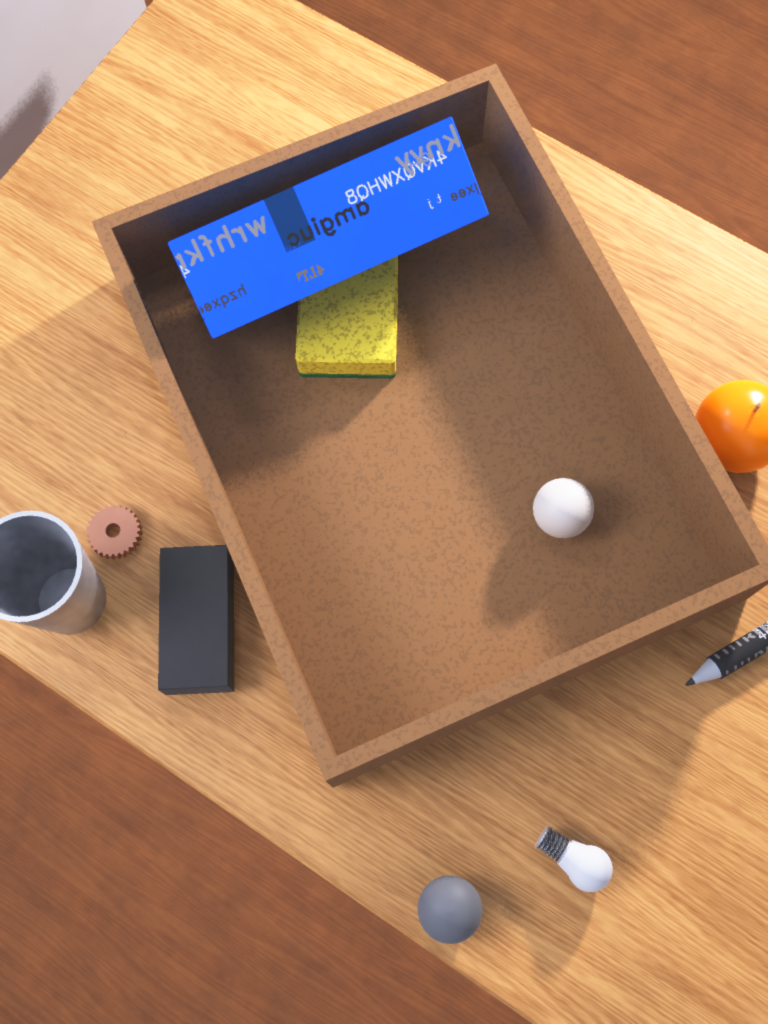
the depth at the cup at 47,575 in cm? roughly 75.4 cm
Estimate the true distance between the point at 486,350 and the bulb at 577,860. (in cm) roughly 35.0 cm
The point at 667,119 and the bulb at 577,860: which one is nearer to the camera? the bulb at 577,860
